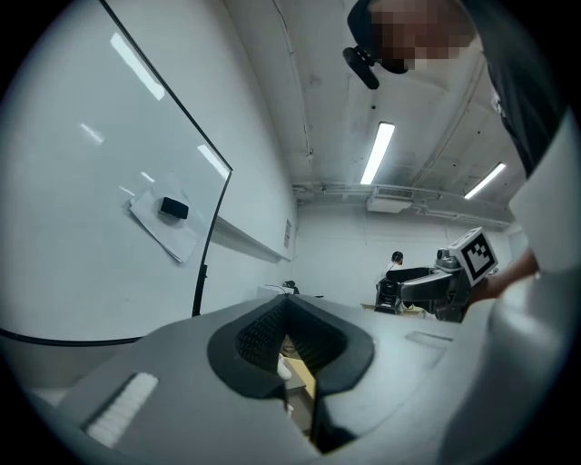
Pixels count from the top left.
Query: How far is the spot at pixel [294, 194] to the spot at pixel [251, 210]? Use m. Leave out the unit.
Result: 2.17
Query: what is distance of the spot at pixel [329, 192] to the camera
Use m. Leave out the unit.
Result: 3.06
Query: how far away is the spot at pixel [408, 172] from the camera in this shot
Use m. Leave out the unit.
Result: 2.33
Query: How far is the spot at pixel [382, 192] from me, looking through this camera? Use m. Leave out the unit.
Result: 2.61
Query: Which of the two, the spot at pixel [251, 210] or the spot at pixel [294, 194], is further from the camera?
Result: spot at pixel [294, 194]
